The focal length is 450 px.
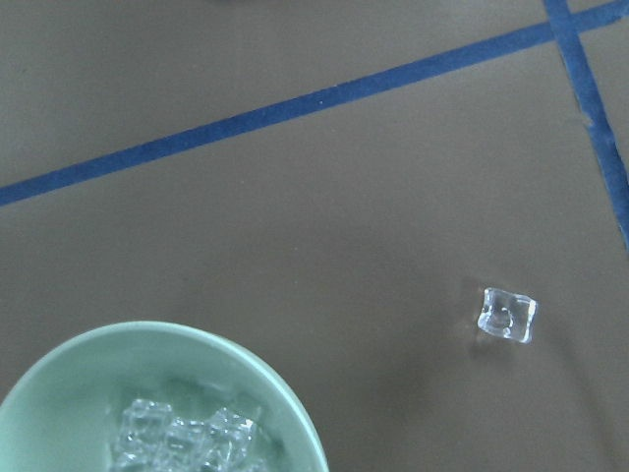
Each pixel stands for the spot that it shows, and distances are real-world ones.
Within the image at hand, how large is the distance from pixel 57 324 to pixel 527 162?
0.791 feet

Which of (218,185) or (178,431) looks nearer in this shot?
(178,431)

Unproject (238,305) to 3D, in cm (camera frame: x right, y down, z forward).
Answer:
(-3.7, 3.4, 21.8)

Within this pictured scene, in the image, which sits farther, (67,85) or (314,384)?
(67,85)

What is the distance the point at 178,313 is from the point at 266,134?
9.8 cm

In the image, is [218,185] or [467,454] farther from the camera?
[218,185]

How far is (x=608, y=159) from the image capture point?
7.80 inches

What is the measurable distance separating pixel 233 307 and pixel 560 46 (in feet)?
0.634

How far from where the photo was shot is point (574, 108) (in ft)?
0.664

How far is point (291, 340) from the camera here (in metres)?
0.212

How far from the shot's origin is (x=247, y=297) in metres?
0.218

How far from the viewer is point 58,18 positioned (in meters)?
0.250

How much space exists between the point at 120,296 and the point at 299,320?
0.092 m

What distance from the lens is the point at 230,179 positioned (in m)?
0.225

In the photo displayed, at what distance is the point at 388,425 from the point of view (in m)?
0.202

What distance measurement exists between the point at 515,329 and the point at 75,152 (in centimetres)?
23.4

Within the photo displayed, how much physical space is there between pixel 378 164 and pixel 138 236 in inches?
4.92

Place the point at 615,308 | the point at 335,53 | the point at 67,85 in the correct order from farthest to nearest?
the point at 67,85, the point at 335,53, the point at 615,308

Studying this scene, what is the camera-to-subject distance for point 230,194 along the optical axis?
0.224m

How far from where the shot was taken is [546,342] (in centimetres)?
19.5

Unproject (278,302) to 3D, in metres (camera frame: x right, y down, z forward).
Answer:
(-0.018, 0.032, 0.215)

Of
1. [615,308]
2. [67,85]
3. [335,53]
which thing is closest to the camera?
[615,308]

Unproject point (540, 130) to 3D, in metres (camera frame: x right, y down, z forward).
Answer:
(0.101, -0.047, 0.204)
